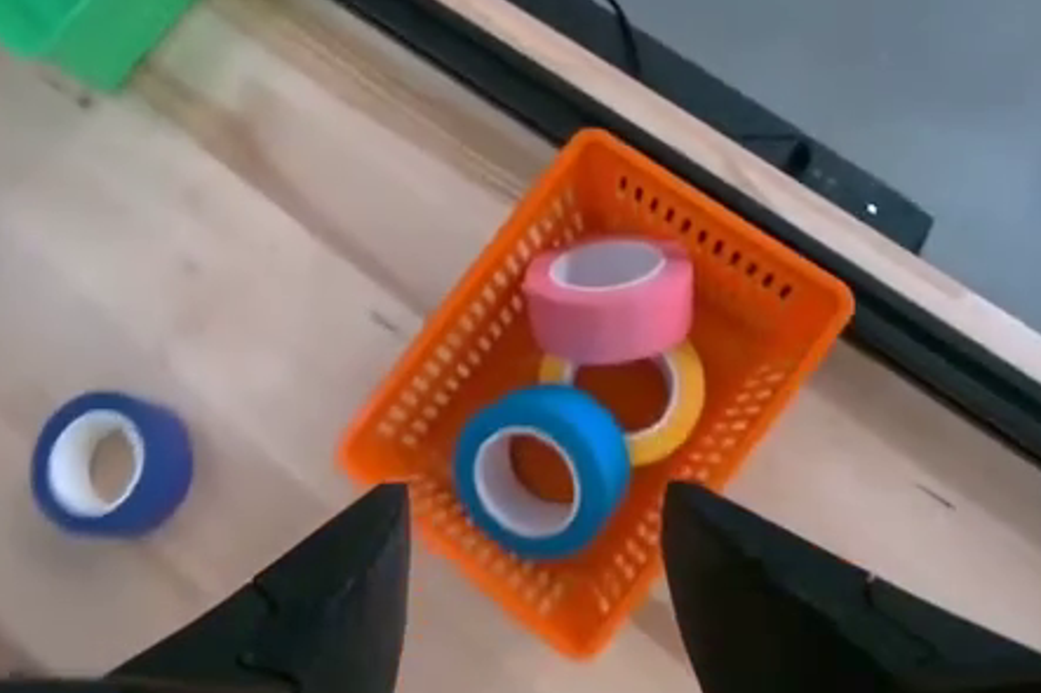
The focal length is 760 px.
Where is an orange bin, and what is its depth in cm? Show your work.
Position in the image: (771, 301)
Edge pixels: (457, 562), (724, 207)
Apparent size = sqrt((724 - 457)^2 + (562 - 207)^2) = 444 px
Real size: about 15.2 cm
Depth = focal length * real size / apparent size = 760 * 15.2 / 444 = 26.0 cm
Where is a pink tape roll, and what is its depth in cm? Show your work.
Position in the image: (609, 287)
Edge pixels: (529, 300), (692, 300)
Apparent size = 692 - 529 = 163 px
Real size: about 5.7 cm
Depth = focal length * real size / apparent size = 760 * 5.7 / 163 = 26.6 cm
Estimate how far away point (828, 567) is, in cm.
7.7
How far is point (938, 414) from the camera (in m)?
0.288
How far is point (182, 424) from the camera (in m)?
0.338
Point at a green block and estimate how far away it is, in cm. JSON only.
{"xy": [81, 12], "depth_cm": 33.2}
